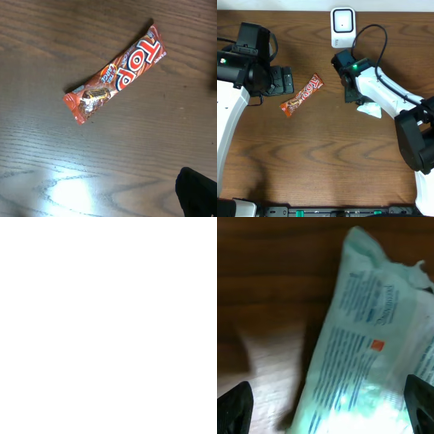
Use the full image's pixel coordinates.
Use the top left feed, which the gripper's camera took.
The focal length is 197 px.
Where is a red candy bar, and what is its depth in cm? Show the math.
Pixel: (120, 72)
Opposite edges: (70, 110), (161, 39)
Size in the image = sqrt((161 - 70)^2 + (110 - 39)^2) = 115 px
Physical size: about 16.9 cm
Depth = focal length * physical size / size in the image = 197 * 16.9 / 115 = 29.0 cm
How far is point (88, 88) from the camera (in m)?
0.285
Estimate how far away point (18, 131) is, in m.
0.304
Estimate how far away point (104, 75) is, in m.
0.293
